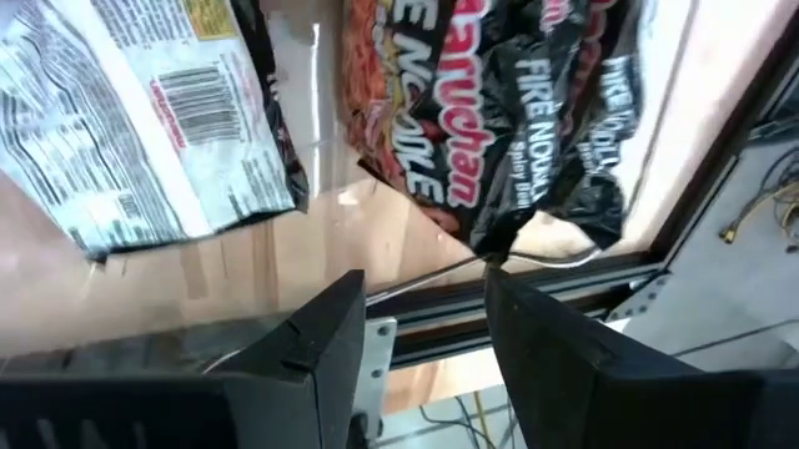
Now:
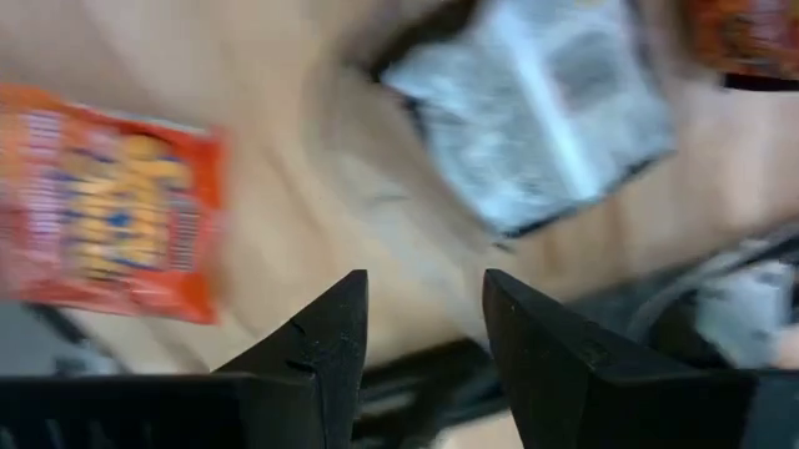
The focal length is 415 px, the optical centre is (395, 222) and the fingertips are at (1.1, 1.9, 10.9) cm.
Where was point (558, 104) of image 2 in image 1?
[169, 128]
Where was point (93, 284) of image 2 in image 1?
out of view
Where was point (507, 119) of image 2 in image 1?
[94, 121]
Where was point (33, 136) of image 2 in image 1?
out of view
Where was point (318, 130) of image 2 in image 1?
out of view
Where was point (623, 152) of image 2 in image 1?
[243, 197]
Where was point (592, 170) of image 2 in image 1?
[204, 205]
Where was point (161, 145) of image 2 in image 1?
out of view
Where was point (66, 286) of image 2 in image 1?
out of view
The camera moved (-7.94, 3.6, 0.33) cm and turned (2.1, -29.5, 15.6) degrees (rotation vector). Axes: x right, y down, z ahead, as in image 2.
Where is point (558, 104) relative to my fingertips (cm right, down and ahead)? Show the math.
In image 1: (169, 128)
Lens distortion: small
Without the rotation = (169, 128) rotated by (-2.1, 29.5, -15.6) degrees = (388, 184)
Disparity in x = 388 - 558 = -170 px
Pixels from centre = 388 - 395 = -7 px
Depth = (focal length * move right - pixels from centre * move ahead) / disparity = (415 * (-7.94) - (-7) * 0.33) / (-170) = (-3295.1 - (-2.31)) / (-170) = -3292.79 / (-170) = 19.4 cm
Right of the camera = (x - centre x) * depth / focal length = (558 - 395) * 19.4 / 415 = 7.6 cm
Down from the camera = (y - centre y) * depth / focal length = (104 - 222) * 19.4 / 415 = -5.5 cm
Offset = (right, down, depth) - fingertips = (7.6, -5.5, 19.4) - (1.1, 1.9, 10.9) = (6.5, -7.4, 8.5) cm
Is that point where the fingertips would close? no
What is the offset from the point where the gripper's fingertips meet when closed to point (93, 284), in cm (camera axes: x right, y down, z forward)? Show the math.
In image 1: out of view, so can't triangulate
Depth: about 21.9 cm
Right of the camera: about -16.2 cm
Down from the camera: about 3.3 cm
Offset = (right, down, depth) - fingertips = (-16.2, 3.3, 21.9) - (1.1, 1.9, 10.9) = (-17.3, 1.4, 11.0) cm
Is that point where the fingertips would close? no
